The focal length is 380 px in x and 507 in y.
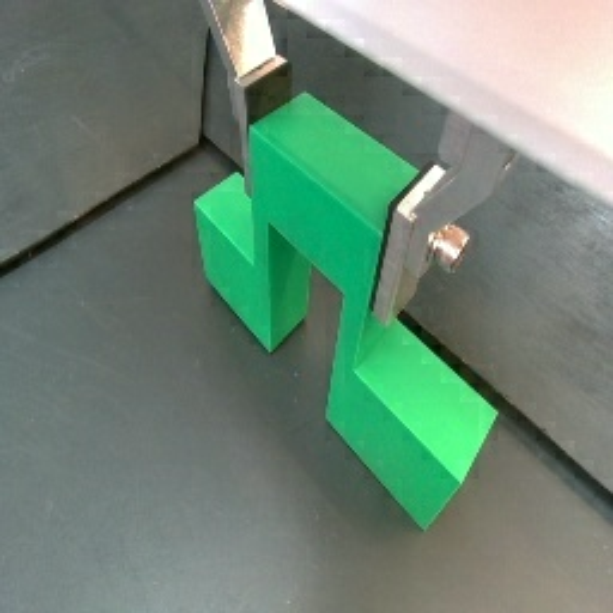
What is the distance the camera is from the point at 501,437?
0.193 meters

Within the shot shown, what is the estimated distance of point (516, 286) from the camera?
0.631 ft

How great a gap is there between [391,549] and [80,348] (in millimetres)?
182

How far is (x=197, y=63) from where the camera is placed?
30.3 centimetres

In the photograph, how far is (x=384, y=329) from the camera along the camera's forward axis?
17.6 cm

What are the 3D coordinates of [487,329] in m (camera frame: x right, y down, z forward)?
(0.099, 0.008, 0.197)

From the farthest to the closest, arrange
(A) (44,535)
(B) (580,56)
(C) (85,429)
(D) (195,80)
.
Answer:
(D) (195,80)
(C) (85,429)
(A) (44,535)
(B) (580,56)

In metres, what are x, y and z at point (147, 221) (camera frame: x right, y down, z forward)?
(-0.108, -0.047, 0.266)

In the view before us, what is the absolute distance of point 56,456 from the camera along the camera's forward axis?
0.180 metres

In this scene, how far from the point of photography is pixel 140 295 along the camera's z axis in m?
0.232

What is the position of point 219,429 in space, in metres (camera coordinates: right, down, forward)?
(-0.041, 0.046, 0.190)

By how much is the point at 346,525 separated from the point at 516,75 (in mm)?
149

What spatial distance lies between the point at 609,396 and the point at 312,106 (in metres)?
0.168

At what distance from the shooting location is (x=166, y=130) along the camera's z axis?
29.0 cm

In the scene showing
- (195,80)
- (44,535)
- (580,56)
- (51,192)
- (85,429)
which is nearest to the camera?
(580,56)

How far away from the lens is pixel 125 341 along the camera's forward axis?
8.45 inches

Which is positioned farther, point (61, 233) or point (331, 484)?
point (61, 233)

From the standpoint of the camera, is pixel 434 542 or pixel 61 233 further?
pixel 61 233

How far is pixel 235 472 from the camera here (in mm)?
179

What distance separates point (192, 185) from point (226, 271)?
0.094m

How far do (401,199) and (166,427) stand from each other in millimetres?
142

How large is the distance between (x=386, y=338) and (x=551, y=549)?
0.331 feet

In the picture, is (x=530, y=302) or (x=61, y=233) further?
(x=61, y=233)
